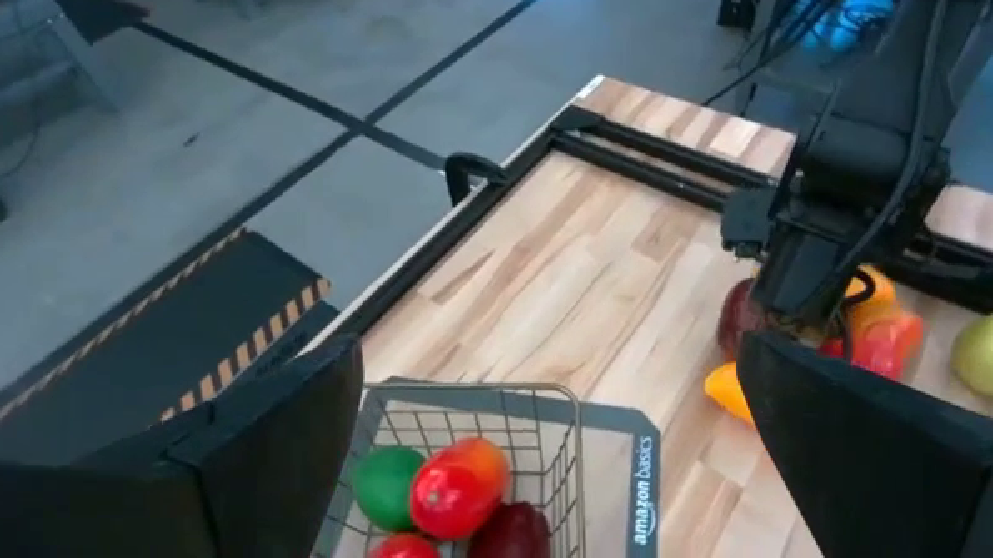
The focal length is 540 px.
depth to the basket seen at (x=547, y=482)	48.5cm.
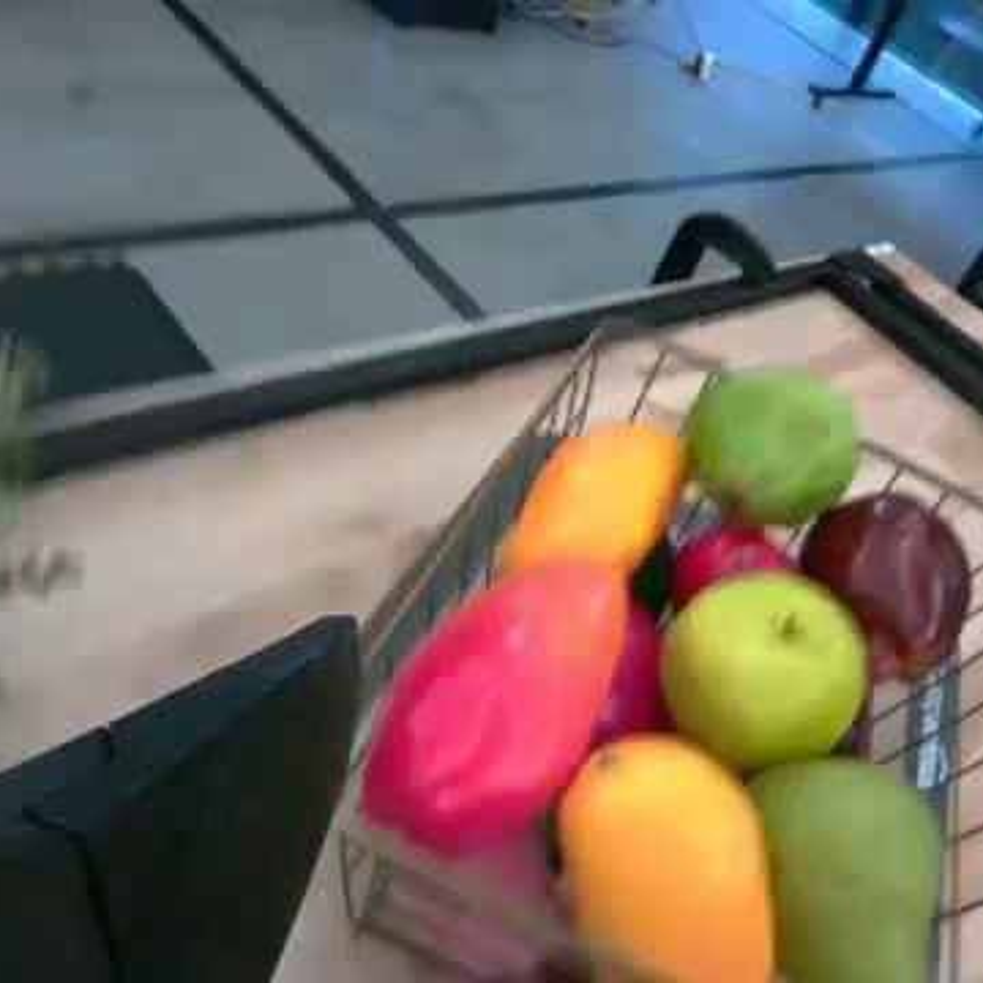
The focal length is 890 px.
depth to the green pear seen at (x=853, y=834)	28.0cm.
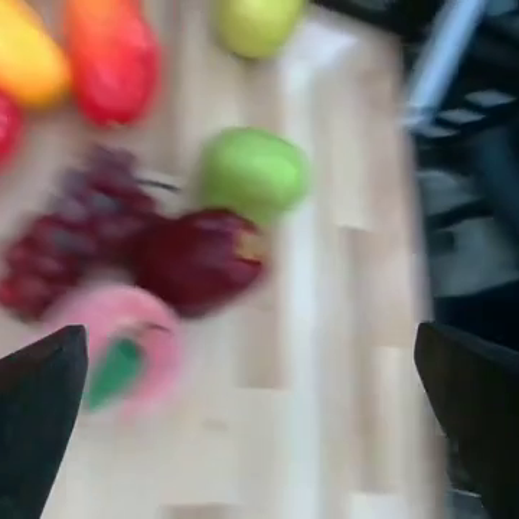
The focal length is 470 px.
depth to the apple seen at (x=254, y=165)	31.4cm.
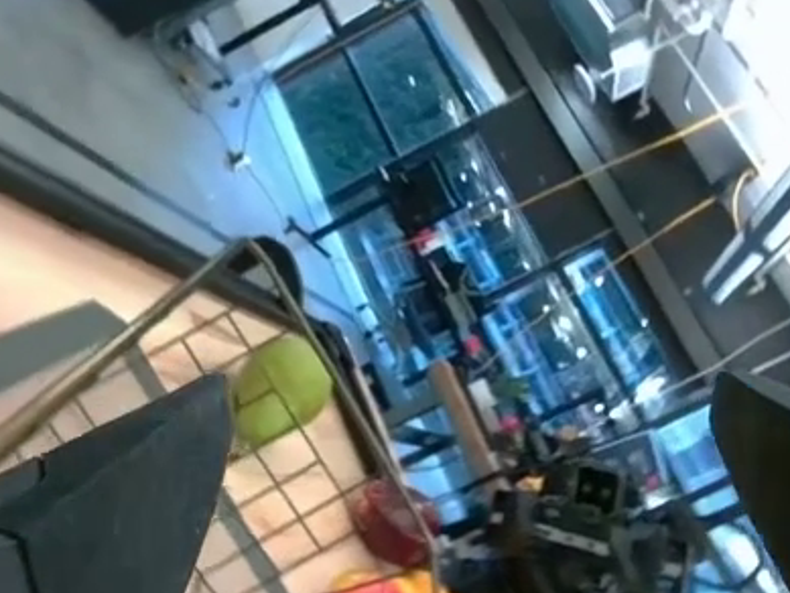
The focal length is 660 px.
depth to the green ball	50.0cm.
